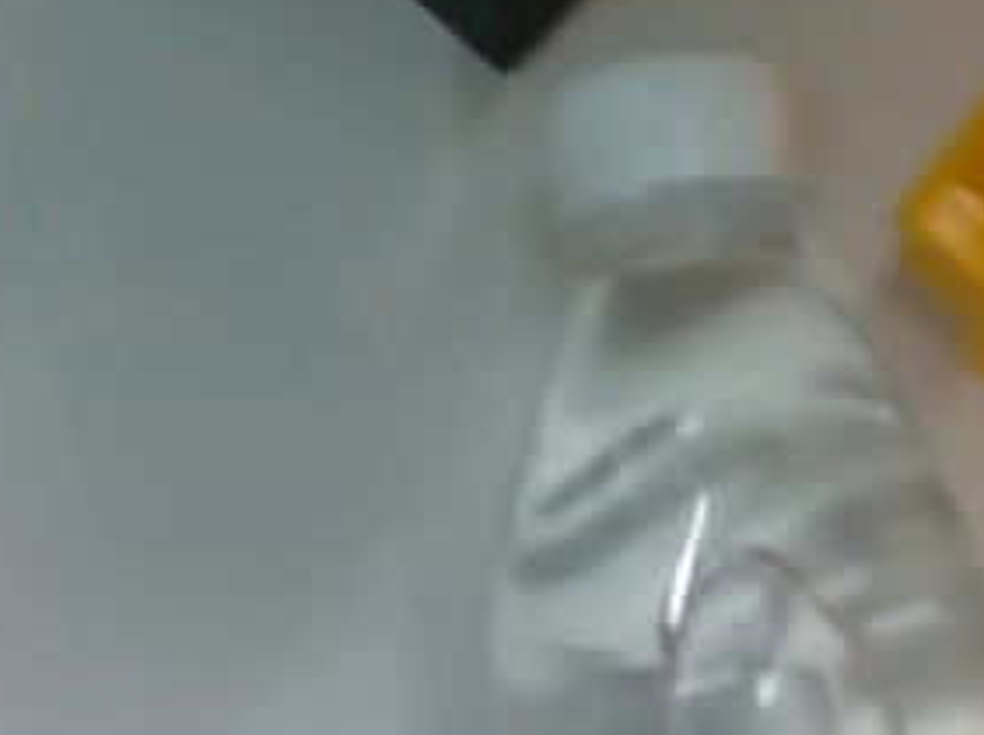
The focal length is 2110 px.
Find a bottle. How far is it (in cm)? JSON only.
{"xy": [754, 687], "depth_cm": 22.9}
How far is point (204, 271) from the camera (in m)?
0.294
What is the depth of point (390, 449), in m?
0.285
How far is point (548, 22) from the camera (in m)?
0.293
